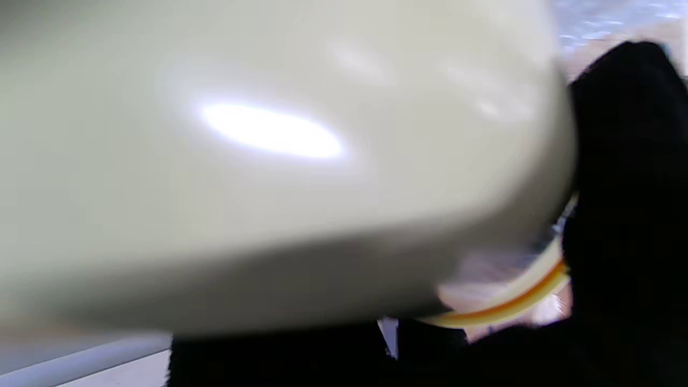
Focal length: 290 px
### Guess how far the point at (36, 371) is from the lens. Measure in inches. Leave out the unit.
7.7

